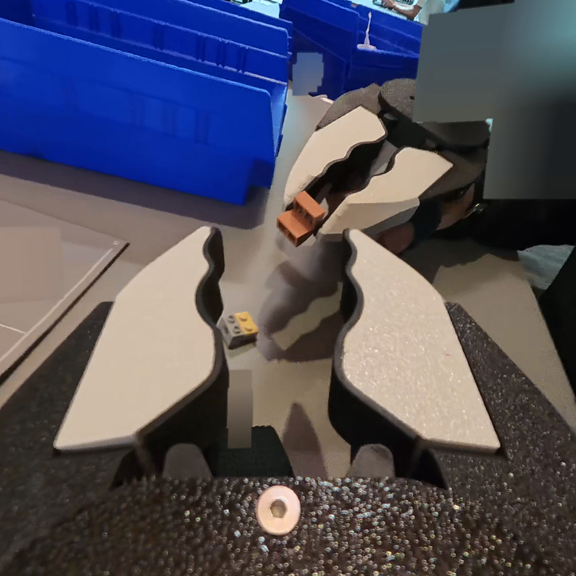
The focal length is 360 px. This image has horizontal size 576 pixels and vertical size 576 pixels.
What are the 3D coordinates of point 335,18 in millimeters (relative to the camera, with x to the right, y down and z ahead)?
(91, -524, 660)

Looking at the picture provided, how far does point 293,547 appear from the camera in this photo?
0.048 meters

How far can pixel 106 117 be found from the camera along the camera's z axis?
25.0 cm

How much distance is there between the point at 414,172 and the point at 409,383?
148mm

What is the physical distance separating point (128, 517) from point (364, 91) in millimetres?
245

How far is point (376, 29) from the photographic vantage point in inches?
31.61

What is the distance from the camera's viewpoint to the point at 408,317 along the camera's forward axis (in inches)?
3.46

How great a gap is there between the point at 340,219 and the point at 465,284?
191 millimetres

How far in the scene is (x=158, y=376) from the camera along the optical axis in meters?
0.073

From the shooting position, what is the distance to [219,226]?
0.931 feet

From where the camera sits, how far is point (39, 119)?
0.255 meters

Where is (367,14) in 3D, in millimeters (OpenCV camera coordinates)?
(185, -640, 793)

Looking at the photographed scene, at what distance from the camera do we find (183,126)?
25.1 cm

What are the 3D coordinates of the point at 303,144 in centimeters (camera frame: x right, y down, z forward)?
(1.9, -17.6, 42.5)

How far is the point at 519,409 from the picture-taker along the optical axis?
69 millimetres

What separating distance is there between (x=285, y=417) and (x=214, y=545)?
149mm
